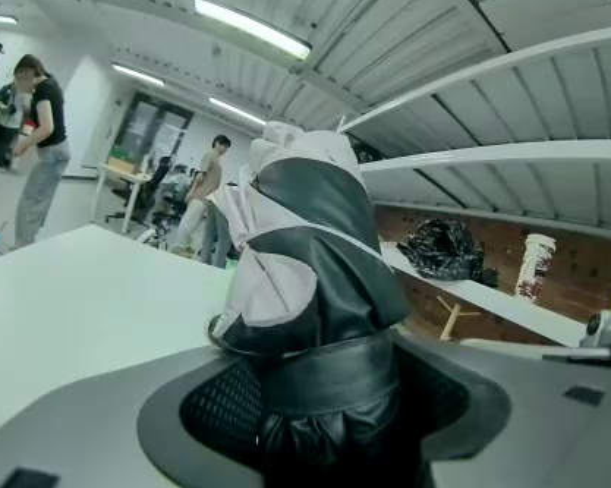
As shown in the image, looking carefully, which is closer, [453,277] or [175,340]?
[175,340]

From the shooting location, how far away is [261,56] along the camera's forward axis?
2.124 meters

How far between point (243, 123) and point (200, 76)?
4.548ft

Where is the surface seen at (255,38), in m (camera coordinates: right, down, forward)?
(-0.649, -2.453, 2.026)

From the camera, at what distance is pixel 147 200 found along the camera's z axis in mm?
2627

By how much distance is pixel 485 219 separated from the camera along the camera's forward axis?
1041 mm

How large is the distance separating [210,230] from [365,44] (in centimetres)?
257.7

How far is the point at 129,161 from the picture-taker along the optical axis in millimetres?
2243

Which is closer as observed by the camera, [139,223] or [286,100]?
[139,223]

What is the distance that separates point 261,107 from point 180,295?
4566mm

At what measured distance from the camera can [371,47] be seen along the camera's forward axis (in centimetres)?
168.4

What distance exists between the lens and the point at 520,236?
2.752 feet

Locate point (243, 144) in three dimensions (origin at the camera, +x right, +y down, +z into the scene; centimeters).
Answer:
(-146.0, -230.4, 478.9)

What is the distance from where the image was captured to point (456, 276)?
529mm

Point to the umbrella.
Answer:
(311, 293)

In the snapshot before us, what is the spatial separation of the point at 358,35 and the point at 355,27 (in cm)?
10.8

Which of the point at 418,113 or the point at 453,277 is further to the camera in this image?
the point at 418,113

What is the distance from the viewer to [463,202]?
42.84 inches
